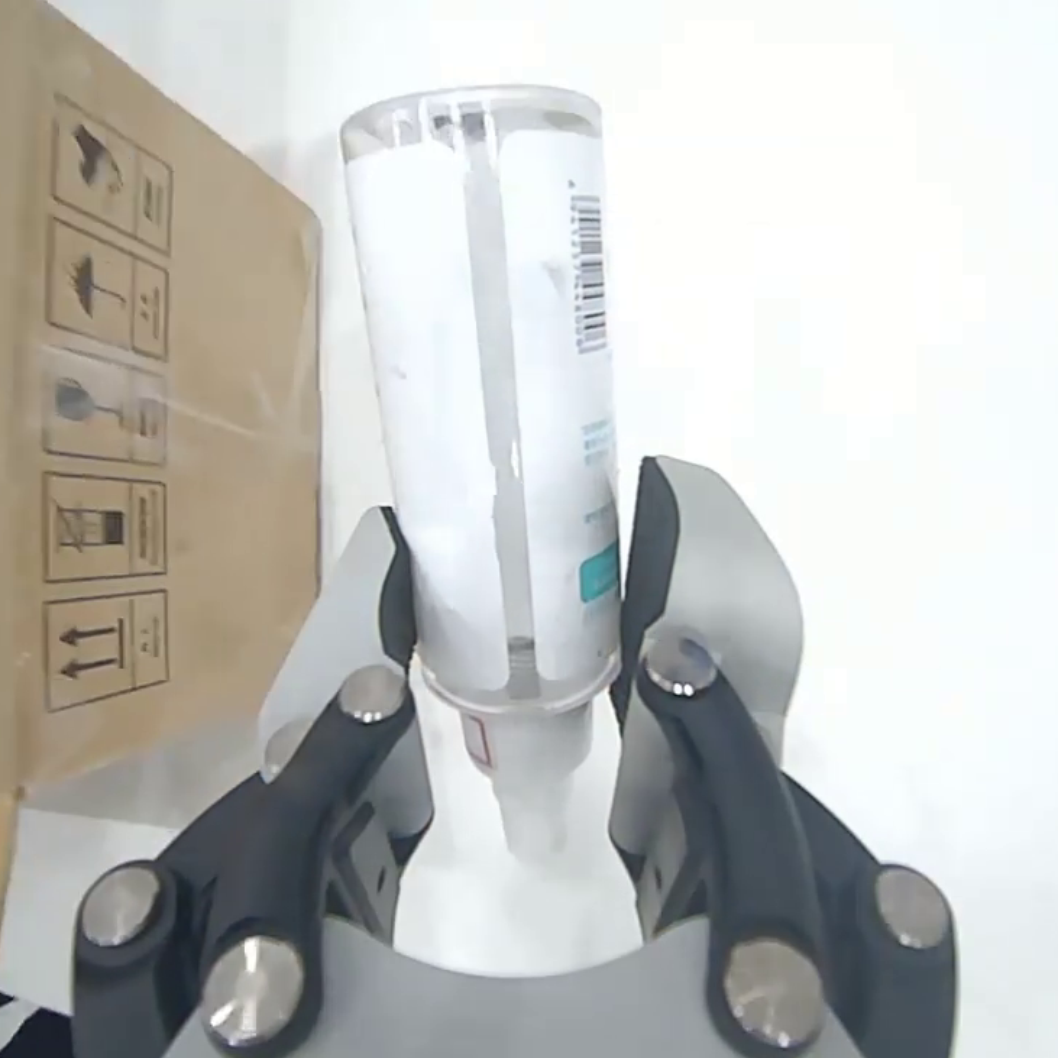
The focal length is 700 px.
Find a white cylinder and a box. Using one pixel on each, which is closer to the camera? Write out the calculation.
White cylinder: pixel (475, 194), depth ~ 8.5 cm
Box: pixel (89, 507), depth ~ 21.8 cm
Comparison: 8.5 < 21.8
Closer to the camera: white cylinder
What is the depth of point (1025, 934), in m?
0.27
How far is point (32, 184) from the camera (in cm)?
19.4
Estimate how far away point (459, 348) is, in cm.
9.3
